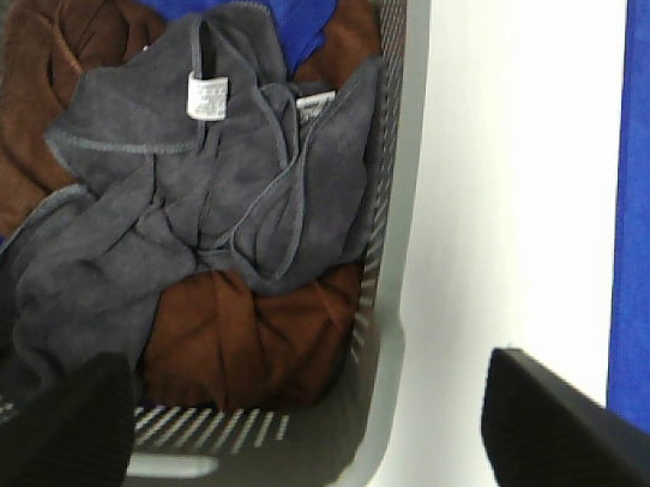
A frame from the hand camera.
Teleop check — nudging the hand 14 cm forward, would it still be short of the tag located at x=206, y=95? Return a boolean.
True
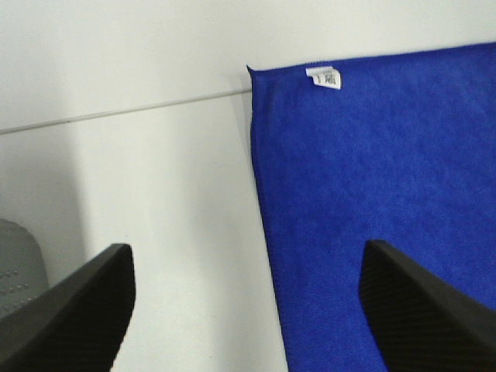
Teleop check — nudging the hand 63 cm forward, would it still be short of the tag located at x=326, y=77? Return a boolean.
False
